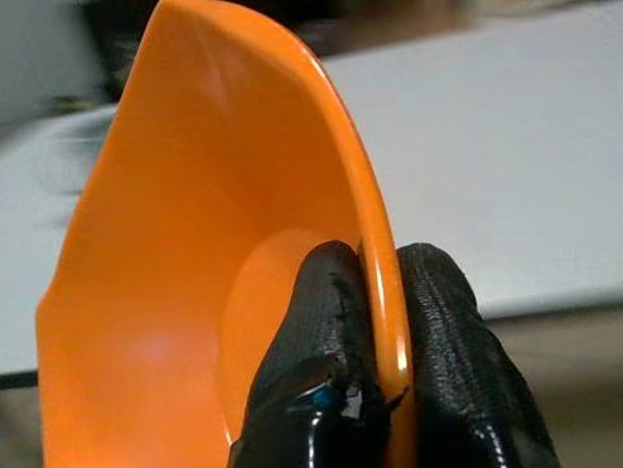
From where the picture was taken, the surface at (241, 312) is about seventeen centimetres away.
The camera sees the surface at (135, 400) at a depth of nineteen centimetres.
The 3D distance between the surface at (230, 396) and the surface at (40, 313) comes to eight centimetres.
The Euclidean distance from the surface at (315, 72) to the surface at (135, 400) measures fifteen centimetres.
From the viewpoint of this photo, the surface at (57, 384) is nineteen centimetres away.
The distance separating the surface at (240, 271) and the surface at (57, 384) is roughly eight centimetres.
